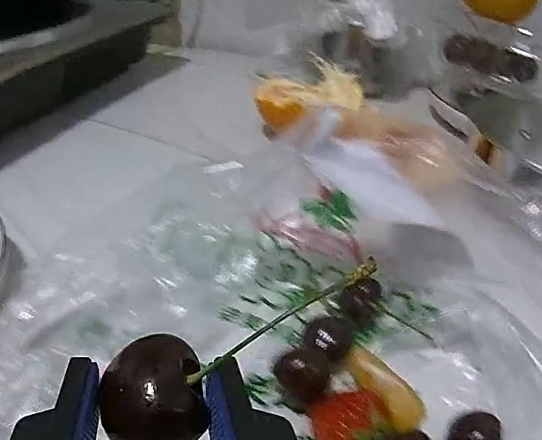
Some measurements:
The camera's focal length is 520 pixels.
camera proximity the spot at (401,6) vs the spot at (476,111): The spot at (476,111)
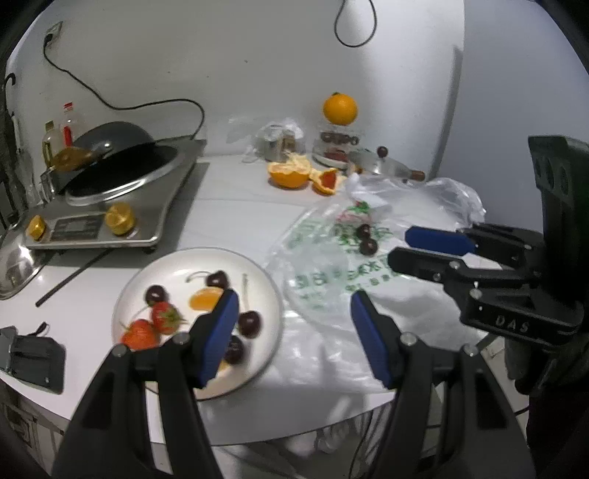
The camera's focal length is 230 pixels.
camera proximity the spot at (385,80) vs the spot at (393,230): The spot at (393,230)
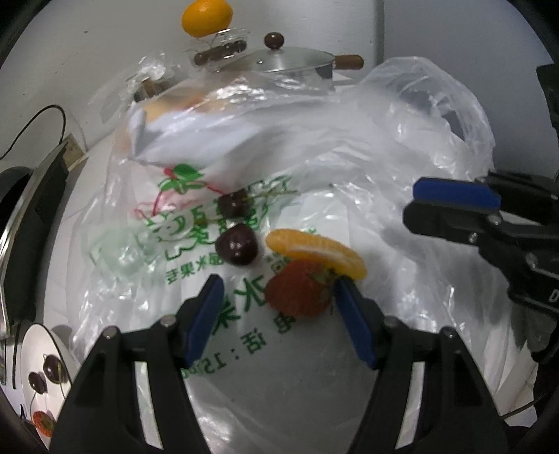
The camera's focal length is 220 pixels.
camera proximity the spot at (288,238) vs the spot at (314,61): The spot at (288,238)
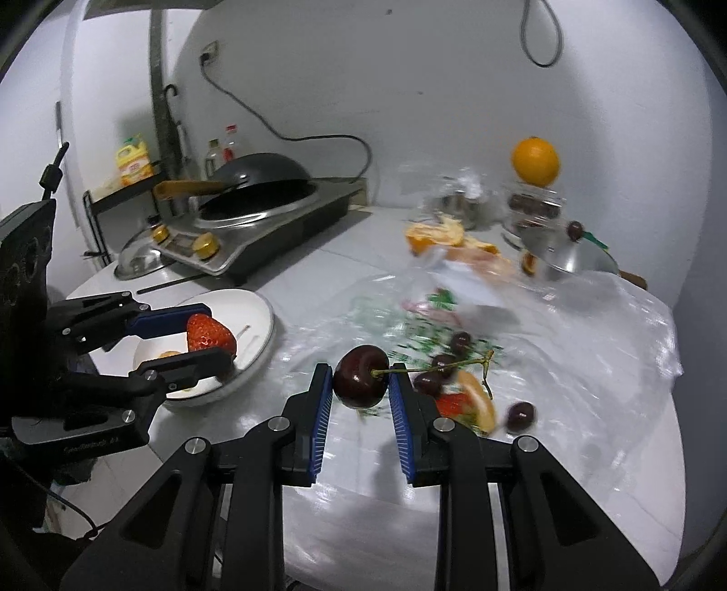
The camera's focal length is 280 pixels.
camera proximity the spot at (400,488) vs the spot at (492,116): The spot at (400,488)
